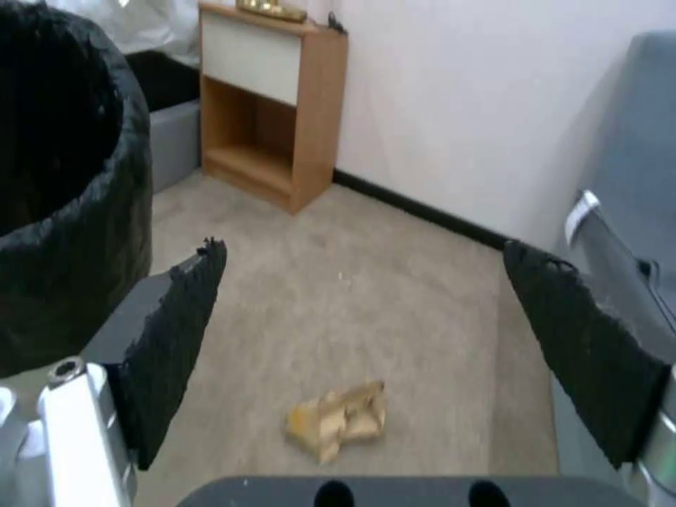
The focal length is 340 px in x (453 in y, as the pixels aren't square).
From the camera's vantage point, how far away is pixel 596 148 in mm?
958

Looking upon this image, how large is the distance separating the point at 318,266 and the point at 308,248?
7.8cm

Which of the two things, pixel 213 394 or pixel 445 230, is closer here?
pixel 213 394

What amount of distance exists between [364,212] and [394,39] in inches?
18.16

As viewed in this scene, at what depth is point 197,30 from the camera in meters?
1.185

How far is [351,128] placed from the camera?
1342mm

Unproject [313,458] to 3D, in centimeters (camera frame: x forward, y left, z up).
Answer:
(57.7, 4.2, -25.7)

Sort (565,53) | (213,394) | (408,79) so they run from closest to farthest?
(213,394) → (565,53) → (408,79)

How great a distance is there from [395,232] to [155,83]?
0.857 meters

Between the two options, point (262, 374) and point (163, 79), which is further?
point (163, 79)

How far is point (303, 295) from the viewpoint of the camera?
87.9 centimetres

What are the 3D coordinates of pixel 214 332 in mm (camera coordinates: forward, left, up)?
(738, 267, -126)

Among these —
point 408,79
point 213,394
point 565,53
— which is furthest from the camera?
point 408,79

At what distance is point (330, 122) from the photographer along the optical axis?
1273 mm

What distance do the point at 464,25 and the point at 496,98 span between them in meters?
0.202

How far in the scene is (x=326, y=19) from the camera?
1280mm

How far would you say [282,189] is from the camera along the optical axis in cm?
116.3

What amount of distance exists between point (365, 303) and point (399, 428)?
29.7cm

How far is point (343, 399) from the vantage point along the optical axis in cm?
62.2

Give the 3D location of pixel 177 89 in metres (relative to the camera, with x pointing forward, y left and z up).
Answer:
(1.169, 0.548, 0.419)

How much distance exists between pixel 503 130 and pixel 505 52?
0.178 metres

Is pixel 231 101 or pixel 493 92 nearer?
pixel 493 92

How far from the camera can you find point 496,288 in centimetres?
104.8
